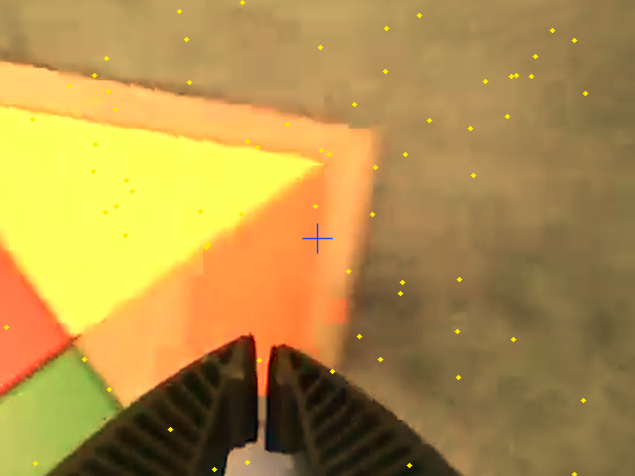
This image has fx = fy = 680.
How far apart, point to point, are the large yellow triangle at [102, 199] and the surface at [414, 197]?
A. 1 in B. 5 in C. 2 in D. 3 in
D.
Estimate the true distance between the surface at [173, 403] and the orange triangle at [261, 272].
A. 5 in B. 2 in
B.
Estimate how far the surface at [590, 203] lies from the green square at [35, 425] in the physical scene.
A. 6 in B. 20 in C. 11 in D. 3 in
A.
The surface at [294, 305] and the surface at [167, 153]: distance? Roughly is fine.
2 in
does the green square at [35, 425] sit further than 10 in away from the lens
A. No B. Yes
A.
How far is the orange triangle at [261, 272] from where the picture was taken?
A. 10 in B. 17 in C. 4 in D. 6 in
D.
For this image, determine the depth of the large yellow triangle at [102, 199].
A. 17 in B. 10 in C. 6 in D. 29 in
C.
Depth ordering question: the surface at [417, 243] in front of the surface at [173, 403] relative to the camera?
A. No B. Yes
A.
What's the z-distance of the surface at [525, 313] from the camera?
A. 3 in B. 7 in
B.
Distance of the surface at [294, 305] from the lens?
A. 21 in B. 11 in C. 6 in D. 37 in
C.
